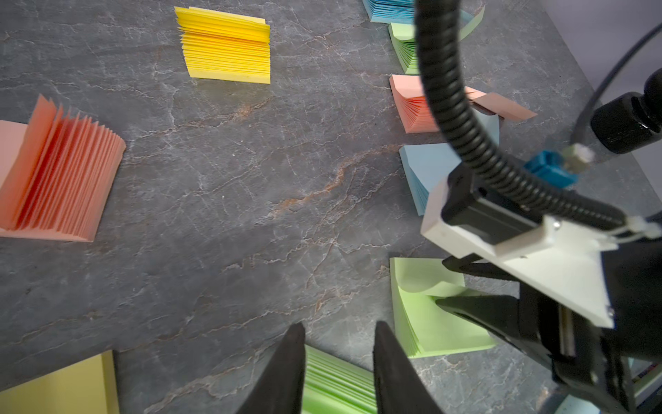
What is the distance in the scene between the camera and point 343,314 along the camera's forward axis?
0.643 feet

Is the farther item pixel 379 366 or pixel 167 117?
pixel 167 117

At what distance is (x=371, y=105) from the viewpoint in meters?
0.281

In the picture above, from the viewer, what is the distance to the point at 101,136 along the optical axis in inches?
6.62

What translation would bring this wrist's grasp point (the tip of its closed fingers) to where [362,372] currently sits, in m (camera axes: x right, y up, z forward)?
(0.022, -0.071, 0.084)

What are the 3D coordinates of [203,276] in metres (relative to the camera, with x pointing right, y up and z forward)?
(-0.099, -0.051, 0.177)

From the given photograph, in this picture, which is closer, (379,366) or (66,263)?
(379,366)

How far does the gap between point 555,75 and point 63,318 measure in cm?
73.1

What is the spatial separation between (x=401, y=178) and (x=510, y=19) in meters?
0.474

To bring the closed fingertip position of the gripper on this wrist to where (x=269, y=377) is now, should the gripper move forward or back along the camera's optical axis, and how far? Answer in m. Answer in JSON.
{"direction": "back", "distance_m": 0.029}

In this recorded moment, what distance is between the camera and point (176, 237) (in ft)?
0.590

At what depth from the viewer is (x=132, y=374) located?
14.9 centimetres

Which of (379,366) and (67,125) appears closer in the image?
(379,366)

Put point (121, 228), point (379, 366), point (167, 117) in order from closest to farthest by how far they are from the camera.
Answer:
1. point (379, 366)
2. point (121, 228)
3. point (167, 117)

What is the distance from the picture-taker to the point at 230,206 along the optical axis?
0.650ft

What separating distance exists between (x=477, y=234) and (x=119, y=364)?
0.224 m

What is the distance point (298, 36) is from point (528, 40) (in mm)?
476

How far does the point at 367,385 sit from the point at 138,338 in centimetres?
16.1

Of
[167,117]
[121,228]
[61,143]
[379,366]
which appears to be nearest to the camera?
[379,366]

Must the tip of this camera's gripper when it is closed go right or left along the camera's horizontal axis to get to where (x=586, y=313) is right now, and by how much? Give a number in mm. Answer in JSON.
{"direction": "right", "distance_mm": 112}

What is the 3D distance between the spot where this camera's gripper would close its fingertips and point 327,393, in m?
0.092

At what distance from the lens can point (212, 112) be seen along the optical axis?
8.71 inches

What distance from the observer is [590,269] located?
103 millimetres

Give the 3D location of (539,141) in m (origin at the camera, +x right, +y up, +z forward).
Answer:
(0.318, 0.091, 0.359)

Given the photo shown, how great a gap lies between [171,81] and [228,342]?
222 millimetres

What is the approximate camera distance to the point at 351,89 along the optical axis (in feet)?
0.921

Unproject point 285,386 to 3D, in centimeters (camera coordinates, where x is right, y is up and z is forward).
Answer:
(-1.3, -4.7, 6.4)
